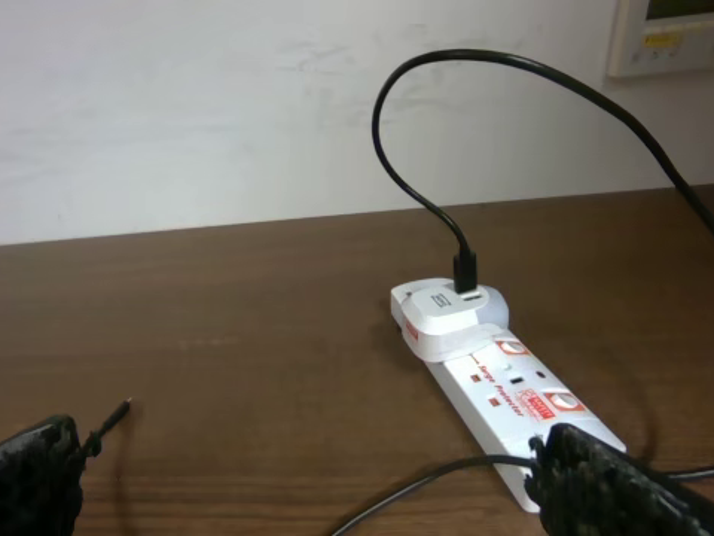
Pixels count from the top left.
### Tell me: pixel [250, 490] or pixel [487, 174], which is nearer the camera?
pixel [250, 490]

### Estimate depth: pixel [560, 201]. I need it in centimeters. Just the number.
61.2

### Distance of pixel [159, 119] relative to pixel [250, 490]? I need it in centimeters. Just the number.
44.5

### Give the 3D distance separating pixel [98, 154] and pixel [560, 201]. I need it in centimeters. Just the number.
57.0

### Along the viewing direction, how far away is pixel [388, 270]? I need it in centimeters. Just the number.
49.5

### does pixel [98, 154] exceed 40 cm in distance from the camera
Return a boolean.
True

